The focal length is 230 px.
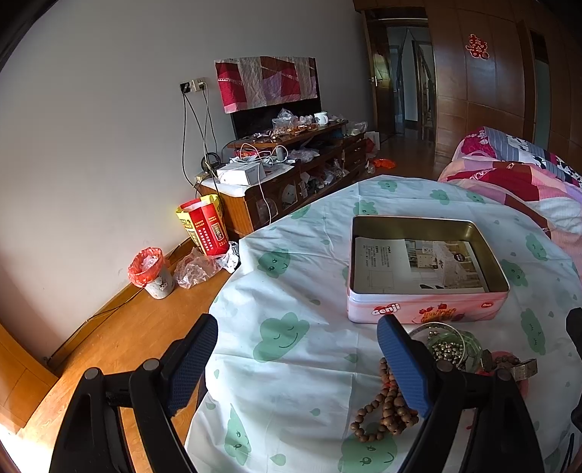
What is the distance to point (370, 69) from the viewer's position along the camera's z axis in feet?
7.997

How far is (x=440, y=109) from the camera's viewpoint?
2204 millimetres

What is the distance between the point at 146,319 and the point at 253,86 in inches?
60.26

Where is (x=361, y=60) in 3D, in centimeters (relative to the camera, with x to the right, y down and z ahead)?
(87.7, -228.4, 227.5)

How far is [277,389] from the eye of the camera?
18.1 cm

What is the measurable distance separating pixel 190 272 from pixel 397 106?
4.160 metres

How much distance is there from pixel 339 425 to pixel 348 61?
2.995 meters

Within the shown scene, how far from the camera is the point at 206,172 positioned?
4.542 feet

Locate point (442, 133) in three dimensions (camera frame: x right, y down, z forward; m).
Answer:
(1.957, -1.395, 2.372)

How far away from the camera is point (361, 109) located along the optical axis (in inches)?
100.27

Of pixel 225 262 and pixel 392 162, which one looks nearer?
pixel 225 262

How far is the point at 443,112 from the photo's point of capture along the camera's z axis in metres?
2.195

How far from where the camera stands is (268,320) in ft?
0.798

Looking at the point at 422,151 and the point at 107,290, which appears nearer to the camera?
the point at 107,290

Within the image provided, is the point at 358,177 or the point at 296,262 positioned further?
the point at 358,177

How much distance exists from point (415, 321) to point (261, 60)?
1656 millimetres

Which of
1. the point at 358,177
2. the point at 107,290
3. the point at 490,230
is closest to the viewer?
the point at 490,230

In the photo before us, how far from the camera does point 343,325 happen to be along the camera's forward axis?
0.234m

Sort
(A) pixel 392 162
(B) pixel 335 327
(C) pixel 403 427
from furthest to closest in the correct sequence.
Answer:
(A) pixel 392 162
(B) pixel 335 327
(C) pixel 403 427

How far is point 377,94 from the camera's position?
104.82 inches

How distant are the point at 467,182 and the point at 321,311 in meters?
0.685

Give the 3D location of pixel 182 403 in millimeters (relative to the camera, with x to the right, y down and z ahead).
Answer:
(-39, 58, 61)

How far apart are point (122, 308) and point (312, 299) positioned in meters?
1.418
